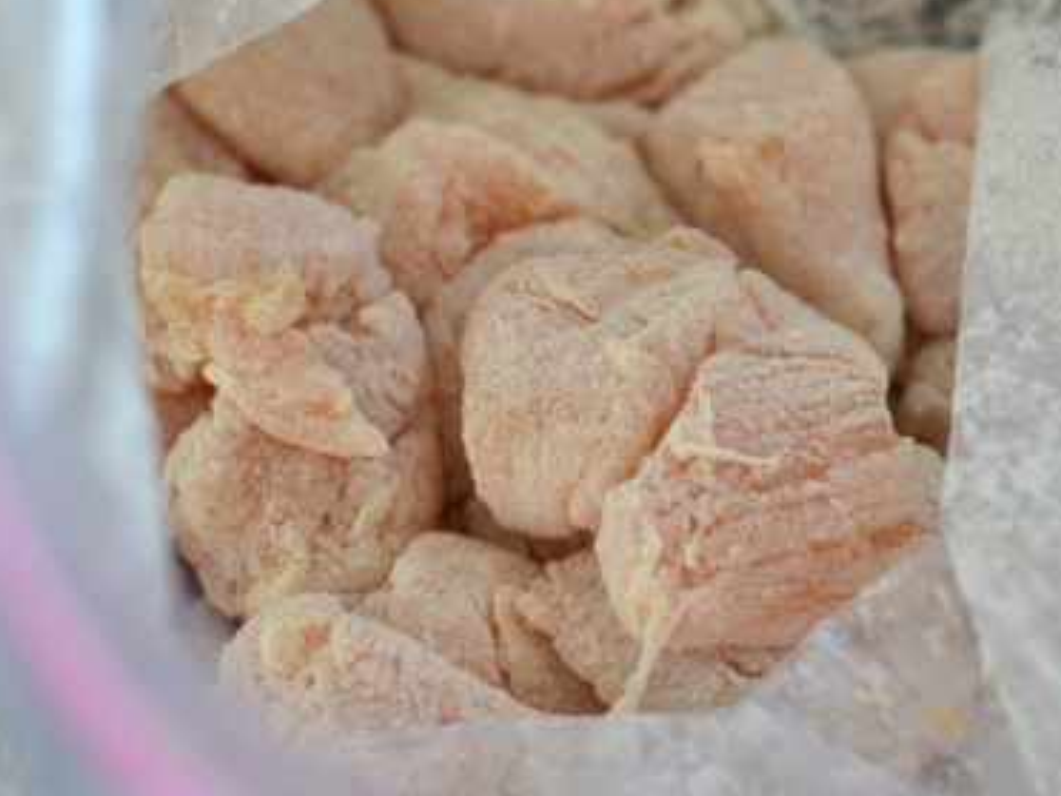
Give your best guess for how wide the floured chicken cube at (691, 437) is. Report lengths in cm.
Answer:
4.3cm
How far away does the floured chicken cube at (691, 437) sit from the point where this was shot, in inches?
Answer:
10.2in
